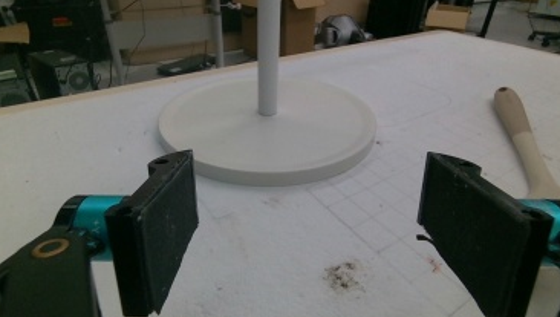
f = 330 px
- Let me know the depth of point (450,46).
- 59.9 centimetres.
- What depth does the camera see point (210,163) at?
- 25.6 centimetres.
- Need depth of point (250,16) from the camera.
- 243.0 centimetres.
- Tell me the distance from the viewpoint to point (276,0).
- 27.1 centimetres.
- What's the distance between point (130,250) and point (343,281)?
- 14.2 centimetres.
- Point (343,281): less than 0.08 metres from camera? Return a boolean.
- False
